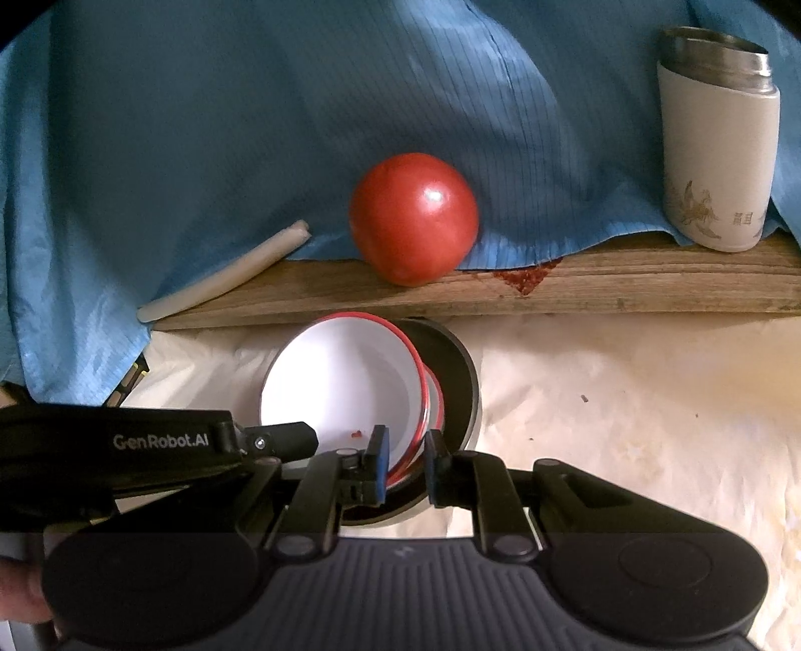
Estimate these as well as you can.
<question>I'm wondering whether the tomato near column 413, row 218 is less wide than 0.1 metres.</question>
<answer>Yep</answer>
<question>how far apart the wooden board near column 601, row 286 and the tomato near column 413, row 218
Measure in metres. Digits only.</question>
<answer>0.098</answer>
